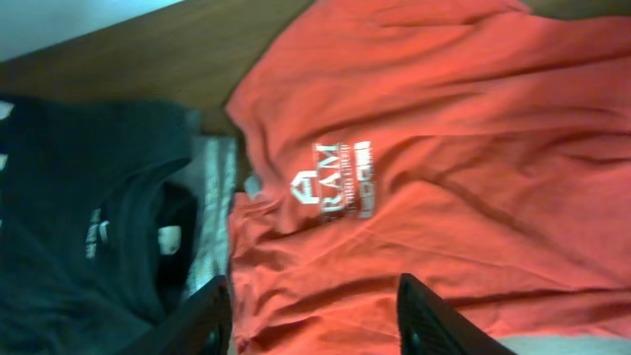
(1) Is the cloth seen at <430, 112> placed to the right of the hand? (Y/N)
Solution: Y.
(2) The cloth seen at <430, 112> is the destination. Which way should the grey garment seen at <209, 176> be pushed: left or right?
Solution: Right.
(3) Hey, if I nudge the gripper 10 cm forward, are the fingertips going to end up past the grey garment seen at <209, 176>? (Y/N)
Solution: N.
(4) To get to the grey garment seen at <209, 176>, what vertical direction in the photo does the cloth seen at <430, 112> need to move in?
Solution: Down.
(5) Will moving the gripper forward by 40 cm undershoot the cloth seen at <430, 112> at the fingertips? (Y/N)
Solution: N.
